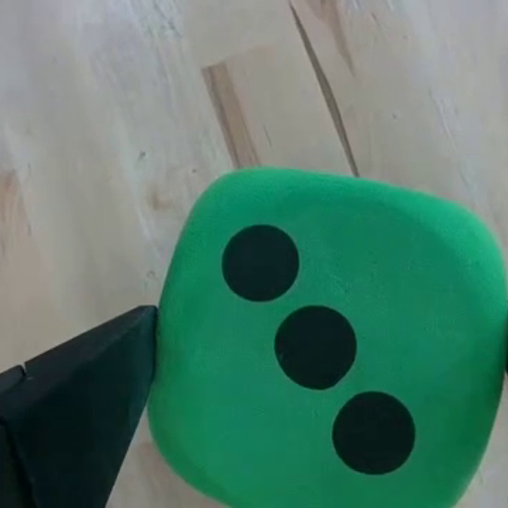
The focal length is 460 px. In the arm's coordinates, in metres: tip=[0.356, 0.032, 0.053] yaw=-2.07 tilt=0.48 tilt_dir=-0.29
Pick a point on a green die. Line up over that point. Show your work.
Green die: at (326, 339)
Going straight down, the gripper lands at: (339, 329)
Offset right in the image ≈ -0.003 m
Offset up in the image ≈ -0.001 m
Image right, in the arm's axes = (cos(yaw), sin(yaw)) = (cos(-2.07), sin(-2.07)) = (-0.479, -0.878)
Image up, in the arm's axes = (-sin(yaw), cos(yaw)) = (0.878, -0.479)
Move = offset right × image right + offset up × image up = -0.003 × (-0.479, -0.878) + (-0.001) × (0.878, -0.479) = (0.001, 0.003) m
Goal = tip + move = (0.356, 0.032) + (0.001, 0.003) = (0.357, 0.035) m
Length of the move = √(0.001² + 0.003²) = 0.003 m
Already lined up (within 0.02 m)? 0.003 < 0.02, so yes
